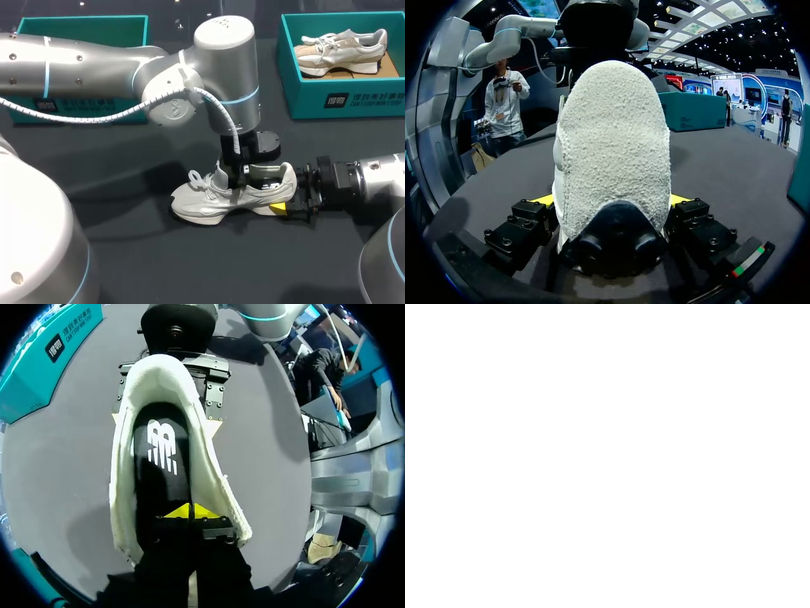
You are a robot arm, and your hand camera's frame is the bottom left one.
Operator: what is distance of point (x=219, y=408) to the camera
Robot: Its depth is about 5.5 inches.
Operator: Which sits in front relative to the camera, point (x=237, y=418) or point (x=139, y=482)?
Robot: Closer: point (x=139, y=482)
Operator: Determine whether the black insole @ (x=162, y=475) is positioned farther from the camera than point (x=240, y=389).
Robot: No.
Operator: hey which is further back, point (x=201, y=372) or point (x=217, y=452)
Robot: Point (x=217, y=452) is more distant.
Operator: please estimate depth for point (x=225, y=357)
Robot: It's about 9.2 inches away.
